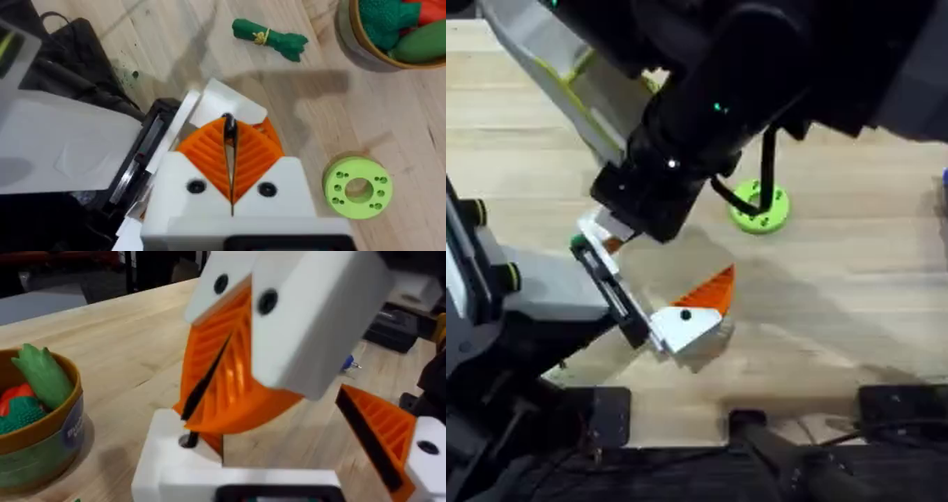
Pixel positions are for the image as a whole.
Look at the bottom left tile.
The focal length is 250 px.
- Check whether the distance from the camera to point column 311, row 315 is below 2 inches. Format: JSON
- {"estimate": false}
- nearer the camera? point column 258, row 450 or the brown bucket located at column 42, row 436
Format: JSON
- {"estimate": "brown bucket located at column 42, row 436"}
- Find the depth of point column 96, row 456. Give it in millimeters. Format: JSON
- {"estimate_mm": 311}
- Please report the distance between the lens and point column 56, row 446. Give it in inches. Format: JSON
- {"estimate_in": 9.9}
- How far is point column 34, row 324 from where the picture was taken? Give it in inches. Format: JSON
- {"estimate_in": 20.7}
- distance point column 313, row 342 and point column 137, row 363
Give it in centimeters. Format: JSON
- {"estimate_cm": 41.9}
